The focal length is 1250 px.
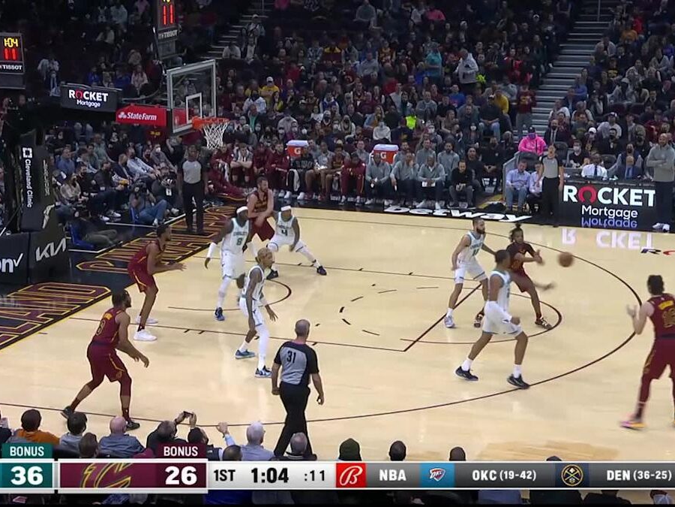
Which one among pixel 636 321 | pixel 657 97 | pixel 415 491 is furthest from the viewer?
pixel 657 97

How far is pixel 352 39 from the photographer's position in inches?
1321

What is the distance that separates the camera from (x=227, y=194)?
88.4ft

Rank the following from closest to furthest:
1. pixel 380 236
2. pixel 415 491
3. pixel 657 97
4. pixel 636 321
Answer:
pixel 415 491 → pixel 636 321 → pixel 380 236 → pixel 657 97

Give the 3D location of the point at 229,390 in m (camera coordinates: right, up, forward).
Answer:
(-1.35, -1.71, 15.58)

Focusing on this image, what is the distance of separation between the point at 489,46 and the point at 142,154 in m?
9.90

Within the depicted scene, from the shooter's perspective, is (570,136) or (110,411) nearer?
(110,411)

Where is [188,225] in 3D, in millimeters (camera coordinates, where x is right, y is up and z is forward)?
(-2849, 531, 23820)

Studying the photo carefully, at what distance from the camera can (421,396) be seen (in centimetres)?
1537

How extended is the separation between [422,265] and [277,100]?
11.0 metres

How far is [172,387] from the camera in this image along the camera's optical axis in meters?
15.7

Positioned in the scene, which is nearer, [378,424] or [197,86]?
[378,424]

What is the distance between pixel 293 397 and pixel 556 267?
9.48 metres

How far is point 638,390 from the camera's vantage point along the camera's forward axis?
15.5 metres

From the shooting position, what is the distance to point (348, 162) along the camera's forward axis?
2686 cm

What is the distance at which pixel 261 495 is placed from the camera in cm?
1050

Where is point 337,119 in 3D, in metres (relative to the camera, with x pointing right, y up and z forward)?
(-0.01, 3.15, 29.41)

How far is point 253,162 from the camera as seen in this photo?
27.7 m

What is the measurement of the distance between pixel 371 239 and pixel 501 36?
10.6m

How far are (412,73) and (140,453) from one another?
21496 mm

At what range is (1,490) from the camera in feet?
32.7

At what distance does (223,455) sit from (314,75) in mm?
22325

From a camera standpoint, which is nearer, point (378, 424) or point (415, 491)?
point (415, 491)
